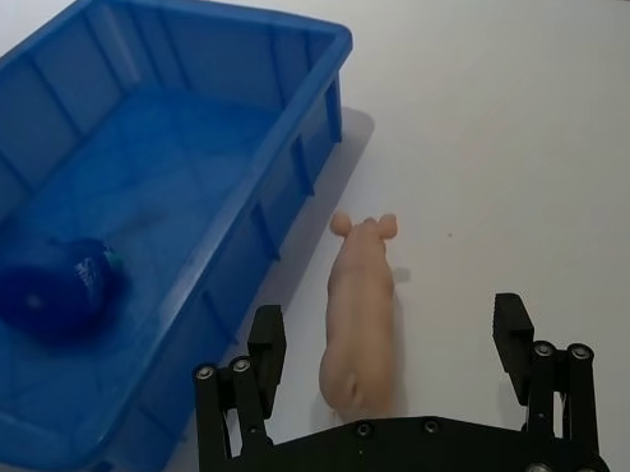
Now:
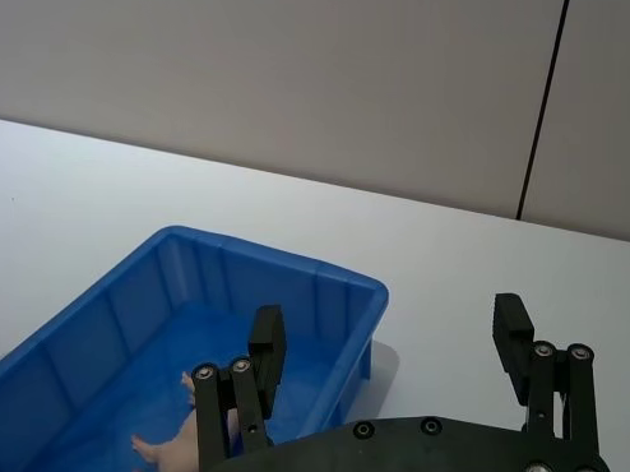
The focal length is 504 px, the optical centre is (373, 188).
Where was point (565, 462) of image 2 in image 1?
on the gripper
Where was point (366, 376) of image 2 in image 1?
[337, 136]
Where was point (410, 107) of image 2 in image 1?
out of view
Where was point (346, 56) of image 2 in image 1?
out of view
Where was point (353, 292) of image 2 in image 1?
[313, 38]
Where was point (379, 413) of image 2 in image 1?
[353, 173]
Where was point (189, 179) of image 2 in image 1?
out of view
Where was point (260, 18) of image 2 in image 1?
out of view
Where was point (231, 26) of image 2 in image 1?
out of view
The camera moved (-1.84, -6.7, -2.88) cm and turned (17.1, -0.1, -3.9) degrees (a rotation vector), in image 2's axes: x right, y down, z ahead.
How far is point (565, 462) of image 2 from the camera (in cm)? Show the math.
Match in image 1: it moves with the camera, so can't triangulate
Estimated depth ≈ 10.2 cm
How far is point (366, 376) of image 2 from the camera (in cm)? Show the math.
Match in image 1: (337, 136)
Lens distortion: small
Without the rotation = (337, 136) rotated by (-17.1, 0.1, 3.9) degrees = (336, 285)
Parallax in y = 285 - 376 = -91 px
Pixels from centre = 285 - 188 = 97 px
Depth = (focal length · move down - pixels from centre · move ahead) / parallax = (504 · (-6.7) - 97 · (-2.88)) / (-91) = (-3376.8 - (-279.36)) / (-91) = -3097.44 / (-91) = 34.0 cm
